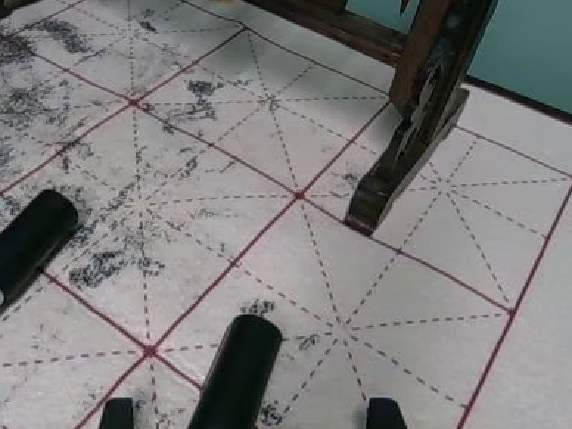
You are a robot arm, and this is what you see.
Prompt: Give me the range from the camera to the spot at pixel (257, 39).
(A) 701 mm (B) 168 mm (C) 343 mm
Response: (C)

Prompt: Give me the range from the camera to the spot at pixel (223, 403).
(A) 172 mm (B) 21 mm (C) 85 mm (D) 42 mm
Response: (A)

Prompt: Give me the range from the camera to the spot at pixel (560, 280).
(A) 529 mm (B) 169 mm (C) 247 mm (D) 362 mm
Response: (C)

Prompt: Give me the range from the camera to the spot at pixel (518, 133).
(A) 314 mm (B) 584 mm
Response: (A)

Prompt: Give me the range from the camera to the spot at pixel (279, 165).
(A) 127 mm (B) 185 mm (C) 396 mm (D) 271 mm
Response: (D)

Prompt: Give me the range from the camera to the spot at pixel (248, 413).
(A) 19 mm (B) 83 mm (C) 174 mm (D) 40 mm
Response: (C)

